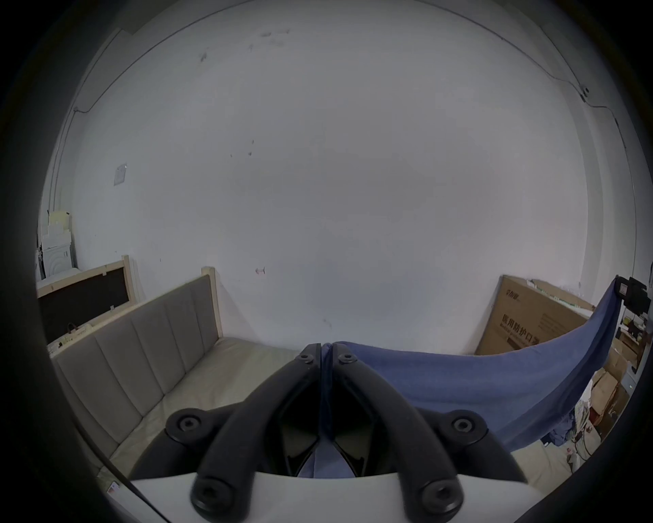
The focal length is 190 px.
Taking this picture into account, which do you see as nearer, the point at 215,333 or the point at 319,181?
the point at 319,181

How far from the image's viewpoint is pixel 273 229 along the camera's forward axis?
81.1cm

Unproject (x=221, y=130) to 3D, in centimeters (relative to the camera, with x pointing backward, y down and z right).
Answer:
(-72.3, -66.2, -53.0)

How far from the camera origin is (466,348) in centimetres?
86.7

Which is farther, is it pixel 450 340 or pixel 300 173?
pixel 450 340

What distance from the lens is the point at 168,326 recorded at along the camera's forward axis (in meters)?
0.55

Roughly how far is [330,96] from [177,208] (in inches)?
37.95

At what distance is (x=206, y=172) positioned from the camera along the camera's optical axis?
0.78 m

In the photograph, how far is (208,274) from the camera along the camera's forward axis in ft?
2.79

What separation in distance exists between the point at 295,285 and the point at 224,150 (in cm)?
73.9

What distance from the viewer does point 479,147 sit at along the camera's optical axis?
24.93 inches

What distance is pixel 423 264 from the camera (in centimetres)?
79.0

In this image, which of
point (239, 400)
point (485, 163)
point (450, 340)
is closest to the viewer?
point (239, 400)

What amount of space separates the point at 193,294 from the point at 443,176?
122.1cm

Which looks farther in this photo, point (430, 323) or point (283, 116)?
point (430, 323)

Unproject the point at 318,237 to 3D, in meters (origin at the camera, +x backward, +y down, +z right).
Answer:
(-0.803, -0.105, -0.034)

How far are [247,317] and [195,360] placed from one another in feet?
1.16

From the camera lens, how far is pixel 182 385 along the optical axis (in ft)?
1.73

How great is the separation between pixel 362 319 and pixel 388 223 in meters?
0.45

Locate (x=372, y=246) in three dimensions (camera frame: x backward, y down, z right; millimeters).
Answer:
(-793, -67, 192)

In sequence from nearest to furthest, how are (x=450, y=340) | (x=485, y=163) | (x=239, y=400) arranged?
(x=239, y=400) < (x=485, y=163) < (x=450, y=340)

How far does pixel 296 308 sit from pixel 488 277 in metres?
1.00

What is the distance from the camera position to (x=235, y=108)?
0.69 meters
